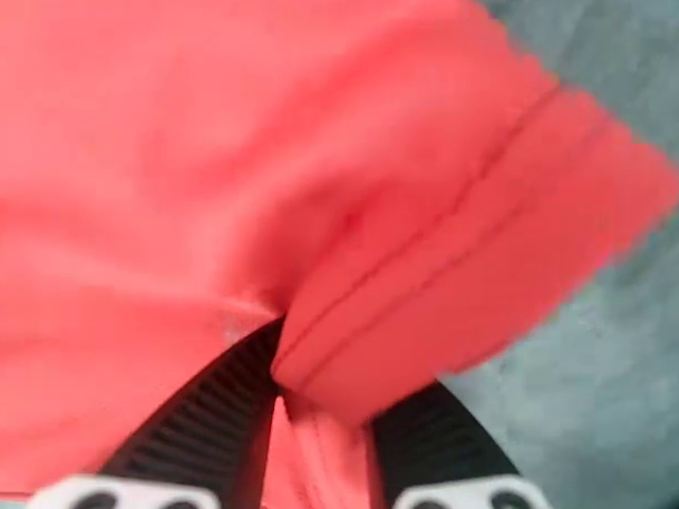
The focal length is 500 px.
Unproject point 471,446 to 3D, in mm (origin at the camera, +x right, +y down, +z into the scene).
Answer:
(23, 34, 88)

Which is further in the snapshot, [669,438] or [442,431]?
[669,438]

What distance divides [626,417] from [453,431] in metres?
0.071

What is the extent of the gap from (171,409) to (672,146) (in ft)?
0.337

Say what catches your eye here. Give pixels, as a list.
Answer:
- red shirt (212, 149)

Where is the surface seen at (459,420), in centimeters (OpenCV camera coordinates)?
(2.3, 3.1, 9.5)

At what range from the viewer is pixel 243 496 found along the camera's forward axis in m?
0.083

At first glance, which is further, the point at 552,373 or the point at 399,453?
the point at 552,373

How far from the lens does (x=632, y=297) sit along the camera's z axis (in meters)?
0.110

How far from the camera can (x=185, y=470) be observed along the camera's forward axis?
82mm

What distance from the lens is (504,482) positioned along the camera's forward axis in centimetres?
7.8

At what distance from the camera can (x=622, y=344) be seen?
118 millimetres

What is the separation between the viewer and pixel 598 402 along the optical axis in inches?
5.19

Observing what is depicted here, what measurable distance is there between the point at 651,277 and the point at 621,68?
0.157 ft

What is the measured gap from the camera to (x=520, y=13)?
79mm

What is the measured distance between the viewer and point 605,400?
0.131 m

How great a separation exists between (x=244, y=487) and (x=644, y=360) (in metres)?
0.098
